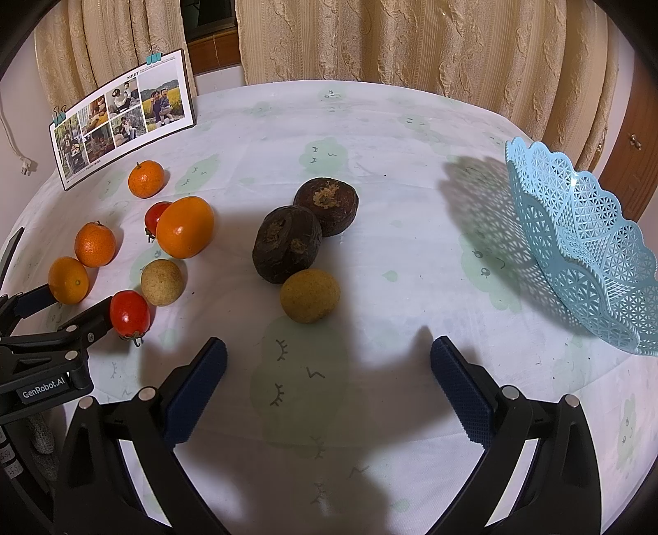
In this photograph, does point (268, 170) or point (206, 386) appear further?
point (268, 170)

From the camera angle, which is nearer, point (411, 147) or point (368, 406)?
point (368, 406)

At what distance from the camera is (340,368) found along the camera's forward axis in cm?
10.8

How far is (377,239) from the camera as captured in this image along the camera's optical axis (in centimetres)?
15.3

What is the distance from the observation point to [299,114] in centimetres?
29.0

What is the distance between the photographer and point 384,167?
0.675 feet

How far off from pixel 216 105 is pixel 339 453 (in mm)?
484

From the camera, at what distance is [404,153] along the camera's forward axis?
0.223 metres

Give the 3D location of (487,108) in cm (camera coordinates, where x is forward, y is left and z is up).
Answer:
(53.1, -48.7, 48.8)

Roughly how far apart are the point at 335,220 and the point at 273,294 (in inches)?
2.14

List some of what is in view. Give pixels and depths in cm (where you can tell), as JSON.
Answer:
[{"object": "yellow-brown round fruit", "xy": [310, 295], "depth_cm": 11.1}, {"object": "dark brown fruit", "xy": [287, 250], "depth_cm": 11.9}, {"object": "blue lattice basket", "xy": [583, 255]}]

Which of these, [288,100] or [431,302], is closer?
[431,302]

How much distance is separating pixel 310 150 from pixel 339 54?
525 mm

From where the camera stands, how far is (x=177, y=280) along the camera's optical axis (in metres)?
0.123

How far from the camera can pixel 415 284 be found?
0.133m

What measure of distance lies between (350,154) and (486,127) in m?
0.280

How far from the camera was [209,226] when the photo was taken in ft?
0.475

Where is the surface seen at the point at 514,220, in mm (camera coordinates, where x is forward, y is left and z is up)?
(169, -160, 42)
